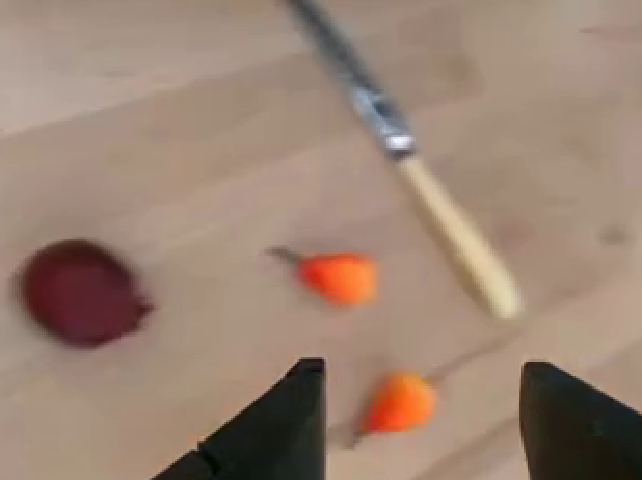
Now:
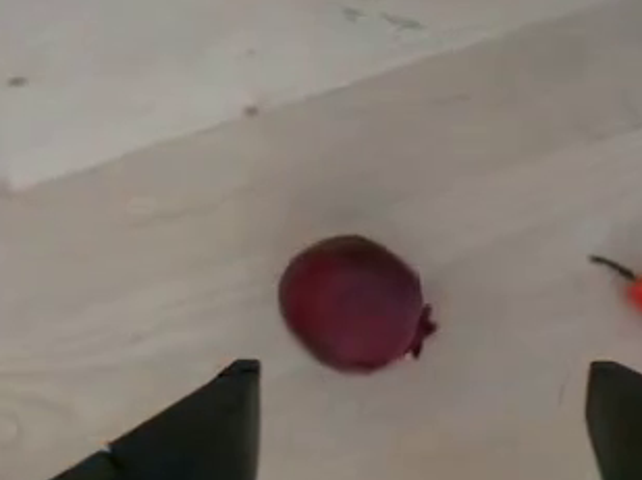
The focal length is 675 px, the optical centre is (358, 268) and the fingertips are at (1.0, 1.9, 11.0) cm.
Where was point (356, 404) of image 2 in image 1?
[95, 379]
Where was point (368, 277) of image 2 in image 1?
[94, 272]
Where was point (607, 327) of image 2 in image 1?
[286, 298]
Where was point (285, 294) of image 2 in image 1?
[26, 289]
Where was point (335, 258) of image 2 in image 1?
[64, 258]
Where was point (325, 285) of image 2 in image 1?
[58, 281]
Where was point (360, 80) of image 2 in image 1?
[75, 116]
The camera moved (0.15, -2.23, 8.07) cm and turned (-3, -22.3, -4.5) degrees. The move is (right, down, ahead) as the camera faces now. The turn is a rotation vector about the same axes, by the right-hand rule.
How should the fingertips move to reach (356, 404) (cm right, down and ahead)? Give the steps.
Match in image 1: (95, 379)
Lens distortion: small
With the camera's turn undone = (95, 379) rotated by (3, 22.3, 4.5) degrees = (365, 327)
Parallax in y = 327 - 404 = -77 px
Pixels from centre = 327 - 268 = 59 px
Depth = (focal length * move down - pixels from centre * move ahead) / parallax = (675 * (-2.23) - 59 * 8.07) / (-77) = (-1505.25 - 476.13) / (-77) = -1981.38 / (-77) = 25.7 cm
Right of the camera = (x - centre x) * depth / focal length = (356 - 358) * 25.7 / 675 = -0.1 cm
Down from the camera = (y - centre y) * depth / focal length = (404 - 268) * 25.7 / 675 = 5.2 cm
Offset = (right, down, depth) - fingertips = (-0.1, 5.2, 25.7) - (1.0, 1.9, 11.0) = (-1.1, 3.3, 14.7) cm
Between the fingers? no
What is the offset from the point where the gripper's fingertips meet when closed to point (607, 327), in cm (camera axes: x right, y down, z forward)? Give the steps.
Match in image 1: (286, 298)
Lens distortion: small
With the camera's turn undone = (286, 298) rotated by (3, 22.3, 4.5) degrees = (553, 267)
Parallax in y = 267 - 327 = -60 px
Pixels from centre = 267 - 268 = -1 px
Depth = (focal length * move down - pixels from centre * move ahead) / parallax = (675 * (-2.23) - (-1) * 8.07) / (-60) = (-1505.25 - (-8.07)) / (-60) = -1497.18 / (-60) = 25.0 cm
Right of the camera = (x - centre x) * depth / focal length = (607 - 358) * 25.0 / 675 = 9.2 cm
Down from the camera = (y - centre y) * depth / focal length = (327 - 268) * 25.0 / 675 = 2.2 cm
Offset = (right, down, depth) - fingertips = (9.2, 2.2, 25.0) - (1.0, 1.9, 11.0) = (8.2, 0.3, 14.0) cm
Between the fingers? no
